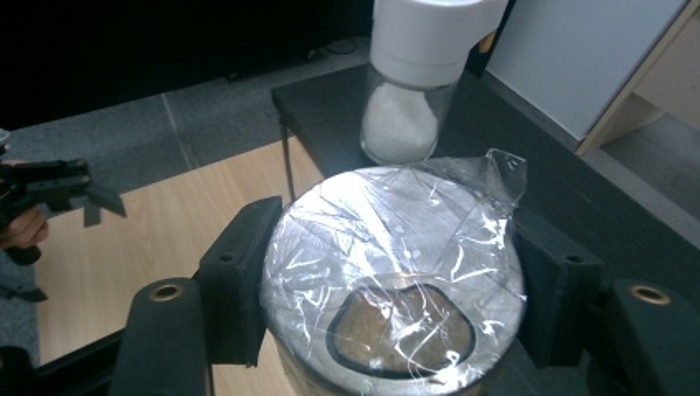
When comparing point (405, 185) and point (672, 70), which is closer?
point (405, 185)

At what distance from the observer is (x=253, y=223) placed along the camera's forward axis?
88 millimetres

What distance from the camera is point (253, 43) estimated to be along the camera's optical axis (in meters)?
1.01

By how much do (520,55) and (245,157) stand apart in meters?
1.52

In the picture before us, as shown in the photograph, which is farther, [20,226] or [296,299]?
[20,226]

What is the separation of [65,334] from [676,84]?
173.6 cm

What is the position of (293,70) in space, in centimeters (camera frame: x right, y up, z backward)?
(-29.0, 65.8, -183.7)

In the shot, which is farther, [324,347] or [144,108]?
[144,108]

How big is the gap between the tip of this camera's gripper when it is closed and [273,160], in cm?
56.6

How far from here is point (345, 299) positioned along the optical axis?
0.08 meters

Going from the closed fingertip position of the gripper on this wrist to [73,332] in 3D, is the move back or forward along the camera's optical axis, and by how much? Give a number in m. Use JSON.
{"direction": "forward", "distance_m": 0.345}

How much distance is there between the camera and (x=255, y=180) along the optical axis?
623 mm

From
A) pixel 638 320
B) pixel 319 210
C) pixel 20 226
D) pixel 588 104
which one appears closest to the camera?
pixel 638 320

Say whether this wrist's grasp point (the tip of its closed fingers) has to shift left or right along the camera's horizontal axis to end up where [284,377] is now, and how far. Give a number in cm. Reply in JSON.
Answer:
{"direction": "left", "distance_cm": 8.8}

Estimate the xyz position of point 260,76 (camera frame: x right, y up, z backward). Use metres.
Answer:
(-0.448, 0.609, -1.791)

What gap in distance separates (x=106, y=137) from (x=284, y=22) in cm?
98.8

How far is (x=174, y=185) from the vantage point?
609 mm

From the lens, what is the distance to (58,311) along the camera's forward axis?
18.60 inches

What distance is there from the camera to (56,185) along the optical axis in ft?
1.32

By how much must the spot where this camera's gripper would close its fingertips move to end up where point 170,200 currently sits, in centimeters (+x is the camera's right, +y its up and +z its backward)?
(-30.4, 0.4, -47.8)

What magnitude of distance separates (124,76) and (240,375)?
2.669ft

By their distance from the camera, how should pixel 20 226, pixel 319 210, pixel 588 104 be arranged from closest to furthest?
1. pixel 319 210
2. pixel 20 226
3. pixel 588 104

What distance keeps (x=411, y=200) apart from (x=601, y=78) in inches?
65.96

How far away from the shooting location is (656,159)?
1.63 metres

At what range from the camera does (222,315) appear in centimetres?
7.5

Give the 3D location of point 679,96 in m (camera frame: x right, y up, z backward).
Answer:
(1.115, 0.346, -1.210)

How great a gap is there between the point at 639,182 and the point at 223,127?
5.932ft
